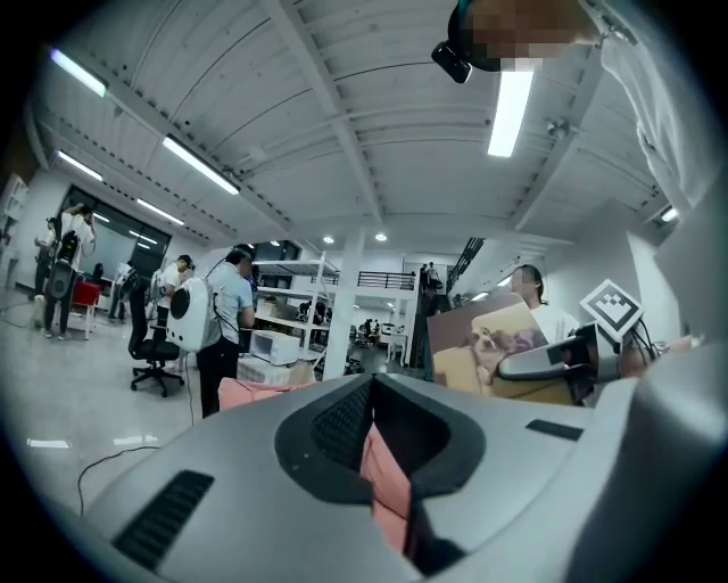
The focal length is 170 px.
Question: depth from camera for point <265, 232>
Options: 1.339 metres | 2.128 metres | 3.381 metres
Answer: 3.381 metres

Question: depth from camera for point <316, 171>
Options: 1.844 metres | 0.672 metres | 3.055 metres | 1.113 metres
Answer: 1.844 metres

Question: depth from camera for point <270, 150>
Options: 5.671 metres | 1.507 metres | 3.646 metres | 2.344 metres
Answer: 1.507 metres

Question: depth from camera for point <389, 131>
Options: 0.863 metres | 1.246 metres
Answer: 1.246 metres

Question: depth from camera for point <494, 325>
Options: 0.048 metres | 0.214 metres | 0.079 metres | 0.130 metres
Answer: 0.214 metres

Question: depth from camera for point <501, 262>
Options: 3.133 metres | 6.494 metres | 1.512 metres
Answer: 3.133 metres

